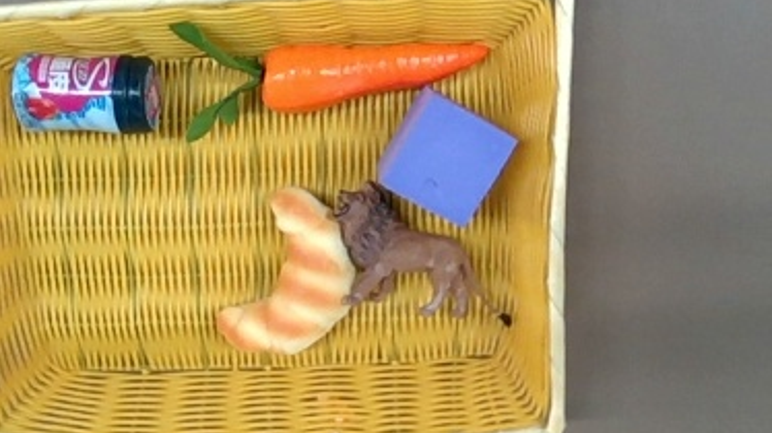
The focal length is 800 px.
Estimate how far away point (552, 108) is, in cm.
46.5
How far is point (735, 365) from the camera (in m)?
0.564
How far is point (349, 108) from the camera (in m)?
0.523
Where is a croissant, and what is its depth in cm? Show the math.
Pixel: (304, 306)
Edges: (266, 349), (329, 212)
Size in pixels = √((329 − 266)² + (349 − 212)²) = 151 px
True size ≈ 10.1 cm
Depth = focal length × true size / size in pixels = 800 × 10.1 / 151 = 53.5 cm
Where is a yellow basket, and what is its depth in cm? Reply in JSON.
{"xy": [93, 252], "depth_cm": 54.8}
